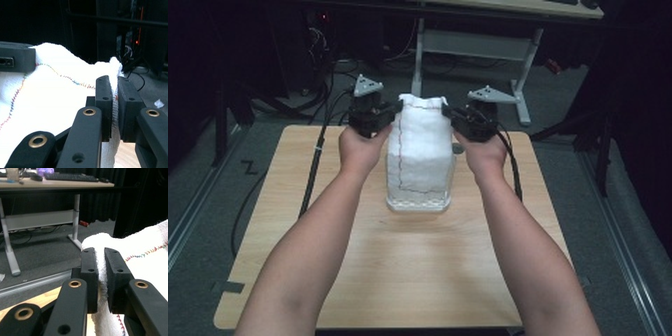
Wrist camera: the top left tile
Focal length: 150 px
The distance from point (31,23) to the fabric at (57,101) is 114.8 centimetres.
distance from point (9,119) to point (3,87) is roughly 3.5 centimetres
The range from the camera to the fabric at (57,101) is 14.7 centimetres.
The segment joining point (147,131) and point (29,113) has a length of 12.7 centimetres.
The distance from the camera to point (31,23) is 114.0 centimetres.
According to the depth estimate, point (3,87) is 17.3 centimetres from the camera.
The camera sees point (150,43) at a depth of 157.1 centimetres.
